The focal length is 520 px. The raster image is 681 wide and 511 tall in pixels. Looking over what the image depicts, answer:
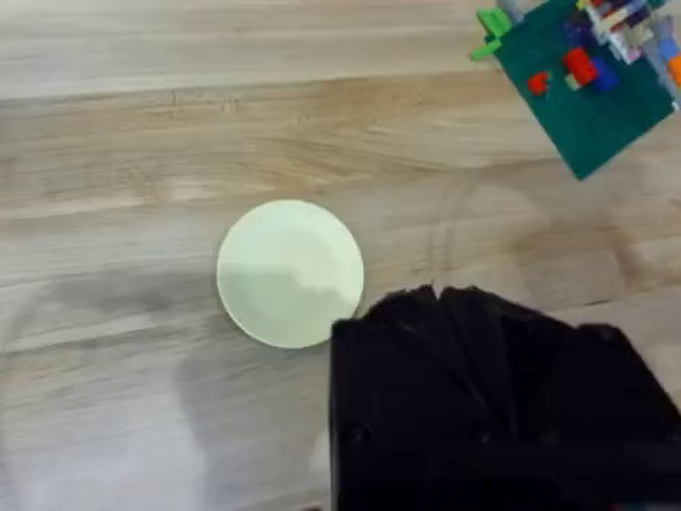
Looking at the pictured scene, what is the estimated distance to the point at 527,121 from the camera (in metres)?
0.491

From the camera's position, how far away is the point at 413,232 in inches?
17.35

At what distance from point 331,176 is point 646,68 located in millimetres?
355

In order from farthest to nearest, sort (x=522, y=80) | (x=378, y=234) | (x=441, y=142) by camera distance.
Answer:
(x=522, y=80), (x=441, y=142), (x=378, y=234)

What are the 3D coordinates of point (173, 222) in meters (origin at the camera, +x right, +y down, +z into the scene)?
(-0.127, -0.025, 0.388)

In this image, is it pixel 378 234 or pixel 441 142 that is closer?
pixel 378 234

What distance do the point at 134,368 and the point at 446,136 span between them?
12.64 inches

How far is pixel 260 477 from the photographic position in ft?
1.225

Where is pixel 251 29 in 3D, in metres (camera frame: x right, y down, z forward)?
(-0.075, -0.190, 0.433)

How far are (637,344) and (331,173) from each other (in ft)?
1.049

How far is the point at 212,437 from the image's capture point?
1.211 ft

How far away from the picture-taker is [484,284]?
45.0cm

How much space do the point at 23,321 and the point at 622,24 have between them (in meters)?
0.536

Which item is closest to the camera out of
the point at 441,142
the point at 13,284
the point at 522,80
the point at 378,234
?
the point at 13,284

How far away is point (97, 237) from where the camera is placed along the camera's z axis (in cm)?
37.2

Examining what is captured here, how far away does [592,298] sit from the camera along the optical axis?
477 millimetres

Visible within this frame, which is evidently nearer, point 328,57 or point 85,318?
point 85,318

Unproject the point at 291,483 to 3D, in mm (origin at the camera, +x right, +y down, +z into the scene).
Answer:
(-36, 168, 379)

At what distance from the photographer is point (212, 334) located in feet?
1.253

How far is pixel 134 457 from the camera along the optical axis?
353mm

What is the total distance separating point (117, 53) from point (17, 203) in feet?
0.455

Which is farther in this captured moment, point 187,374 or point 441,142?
point 441,142

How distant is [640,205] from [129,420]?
491 millimetres
